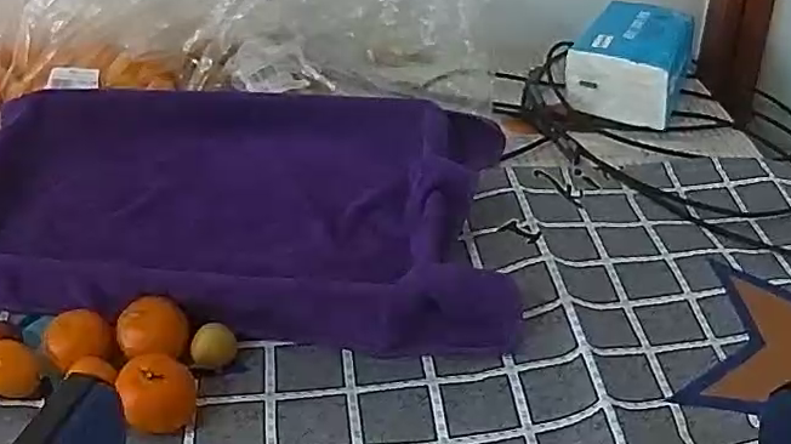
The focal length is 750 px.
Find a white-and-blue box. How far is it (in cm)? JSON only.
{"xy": [626, 67], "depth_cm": 58.7}
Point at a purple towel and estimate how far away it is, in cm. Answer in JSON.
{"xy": [309, 220], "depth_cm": 48.1}
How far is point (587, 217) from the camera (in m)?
0.499
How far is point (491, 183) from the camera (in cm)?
52.4
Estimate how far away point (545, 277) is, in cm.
44.0
